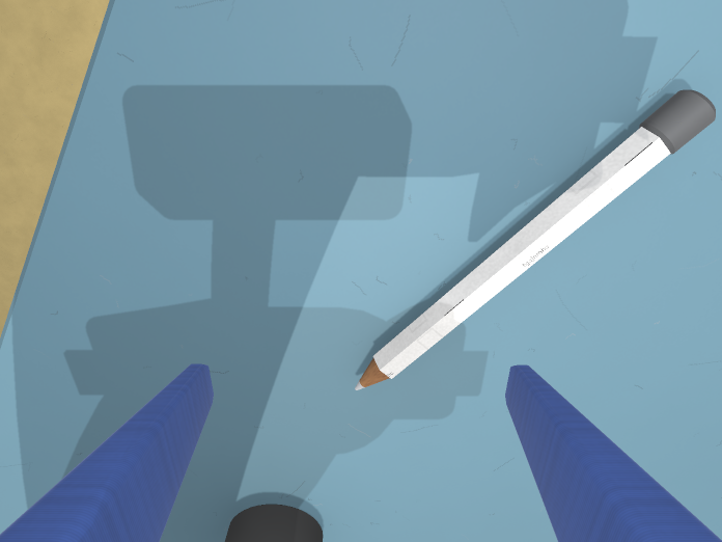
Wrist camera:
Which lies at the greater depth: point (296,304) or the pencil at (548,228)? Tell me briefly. Point (296,304) is deeper.
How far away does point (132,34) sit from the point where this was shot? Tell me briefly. That's 9.1 cm.
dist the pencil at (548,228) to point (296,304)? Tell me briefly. I get 7.2 cm.
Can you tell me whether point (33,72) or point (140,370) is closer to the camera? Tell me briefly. That would be point (140,370).
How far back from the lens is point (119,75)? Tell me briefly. Estimated at 9.4 cm.
